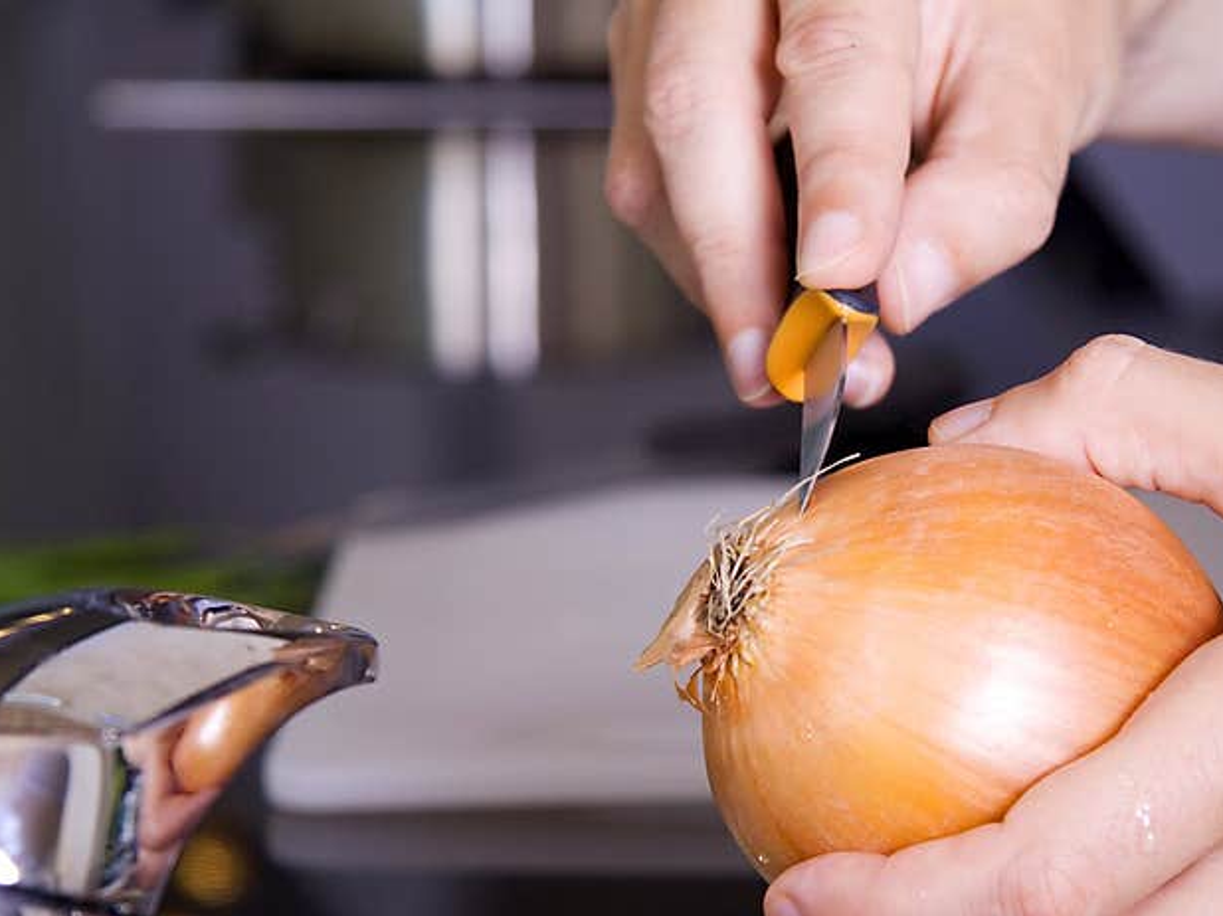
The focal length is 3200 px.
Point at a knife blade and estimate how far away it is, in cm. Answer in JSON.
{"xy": [822, 404], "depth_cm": 55.8}
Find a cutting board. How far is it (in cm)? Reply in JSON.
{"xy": [535, 651], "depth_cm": 80.9}
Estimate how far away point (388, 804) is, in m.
0.72
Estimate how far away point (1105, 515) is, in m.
0.52
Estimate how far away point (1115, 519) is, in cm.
52.1
